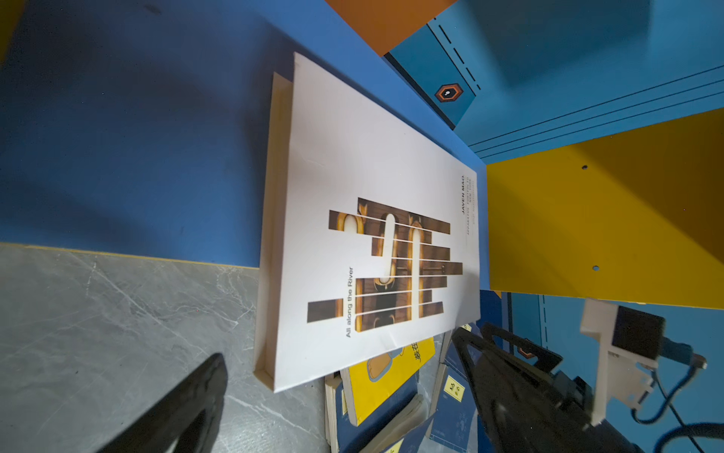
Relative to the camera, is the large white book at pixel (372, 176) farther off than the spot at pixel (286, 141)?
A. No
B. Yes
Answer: B.
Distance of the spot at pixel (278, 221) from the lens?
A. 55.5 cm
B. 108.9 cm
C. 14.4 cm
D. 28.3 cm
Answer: C.
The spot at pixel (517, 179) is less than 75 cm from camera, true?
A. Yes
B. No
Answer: A.
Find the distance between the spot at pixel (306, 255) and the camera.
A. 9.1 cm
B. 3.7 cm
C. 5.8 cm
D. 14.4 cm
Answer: D.
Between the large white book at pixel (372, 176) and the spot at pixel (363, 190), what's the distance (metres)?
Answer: 0.015 m
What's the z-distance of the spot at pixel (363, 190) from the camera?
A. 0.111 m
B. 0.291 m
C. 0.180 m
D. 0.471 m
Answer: C.
